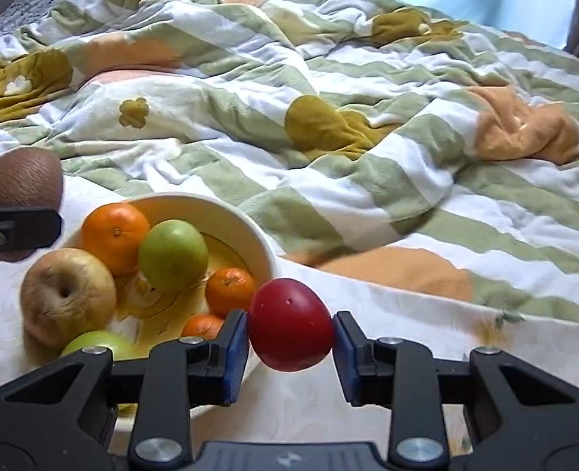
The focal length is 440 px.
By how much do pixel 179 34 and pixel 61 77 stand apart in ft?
1.052

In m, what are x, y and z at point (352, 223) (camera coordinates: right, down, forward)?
(0.078, -0.015, 0.547)

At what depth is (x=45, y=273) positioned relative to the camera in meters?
0.267

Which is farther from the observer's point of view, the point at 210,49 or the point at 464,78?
the point at 210,49

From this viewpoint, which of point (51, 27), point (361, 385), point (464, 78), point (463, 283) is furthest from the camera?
point (51, 27)

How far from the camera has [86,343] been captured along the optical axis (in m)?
0.248

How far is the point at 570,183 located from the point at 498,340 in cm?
48.4

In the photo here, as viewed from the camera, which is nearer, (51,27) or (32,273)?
(32,273)

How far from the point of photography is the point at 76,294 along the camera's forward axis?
27.0 centimetres

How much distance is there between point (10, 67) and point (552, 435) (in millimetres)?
1211

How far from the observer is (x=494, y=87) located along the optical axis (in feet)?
2.384

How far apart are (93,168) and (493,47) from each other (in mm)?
888

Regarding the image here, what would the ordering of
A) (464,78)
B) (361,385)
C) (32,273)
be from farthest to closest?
(464,78)
(32,273)
(361,385)

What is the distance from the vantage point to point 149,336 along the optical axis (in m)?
0.307

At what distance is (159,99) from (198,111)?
0.084 metres

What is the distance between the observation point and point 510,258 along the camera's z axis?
51.6 cm

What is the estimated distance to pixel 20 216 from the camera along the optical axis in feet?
0.482

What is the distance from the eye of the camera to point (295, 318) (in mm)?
137

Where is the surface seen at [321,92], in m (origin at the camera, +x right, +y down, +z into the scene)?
(0.062, -0.271, 0.815)

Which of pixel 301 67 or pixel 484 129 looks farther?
pixel 301 67

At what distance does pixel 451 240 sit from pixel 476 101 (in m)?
0.278

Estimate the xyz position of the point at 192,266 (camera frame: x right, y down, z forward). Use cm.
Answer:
(-6.8, 2.2, 30.7)

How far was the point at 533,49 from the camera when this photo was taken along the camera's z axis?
0.891 meters
